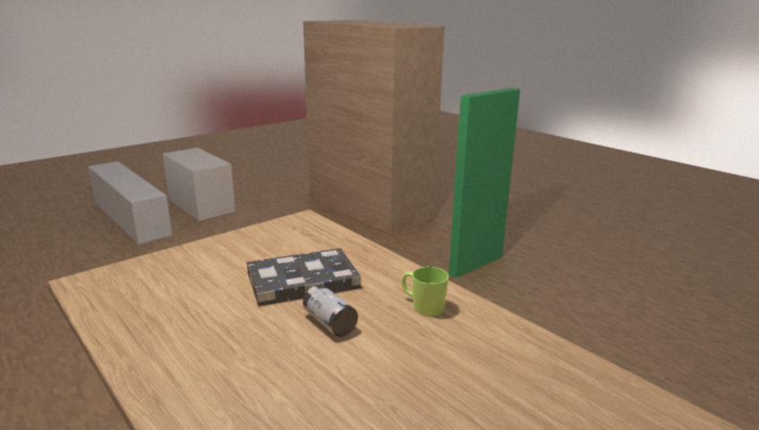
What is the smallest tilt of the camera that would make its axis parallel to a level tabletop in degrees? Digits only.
22

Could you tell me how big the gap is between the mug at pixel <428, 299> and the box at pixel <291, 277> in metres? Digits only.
0.103

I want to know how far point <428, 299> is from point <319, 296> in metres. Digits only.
0.233

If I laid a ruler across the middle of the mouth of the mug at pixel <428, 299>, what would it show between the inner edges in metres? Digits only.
0.077

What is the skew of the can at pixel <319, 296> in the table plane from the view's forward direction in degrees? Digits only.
38

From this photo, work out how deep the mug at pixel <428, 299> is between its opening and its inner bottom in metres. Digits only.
0.078

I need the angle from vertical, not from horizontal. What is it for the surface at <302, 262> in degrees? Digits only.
90

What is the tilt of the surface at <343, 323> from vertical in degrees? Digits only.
0

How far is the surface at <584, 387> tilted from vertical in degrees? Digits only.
90

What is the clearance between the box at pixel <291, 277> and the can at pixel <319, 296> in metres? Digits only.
0.051

